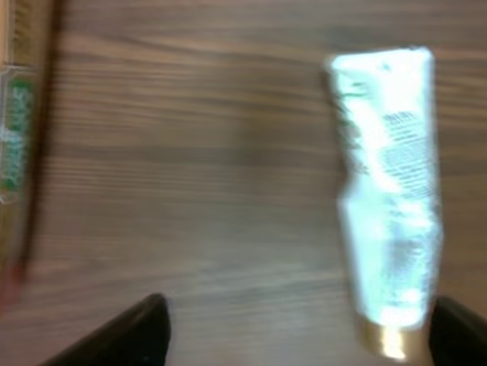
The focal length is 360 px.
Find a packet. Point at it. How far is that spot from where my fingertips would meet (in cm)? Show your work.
Where the fingertips would meet: at (296, 314), depth ≈ 9.5 cm
Packet: at (380, 79), depth ≈ 23.4 cm
Ahead = object depth - fingertip depth = 23.4 - 9.5 = 13.9 cm
Right of the fingertips ≈ 5.5 cm
Down from the fingertips ≈ -10.3 cm
Total distance = √(ahead² + right² + down²) = √(13.9² + 5.5² + (-10.3)²) = 18.2 cm
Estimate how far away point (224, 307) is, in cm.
29.3
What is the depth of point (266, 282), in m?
0.288
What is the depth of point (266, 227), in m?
0.274
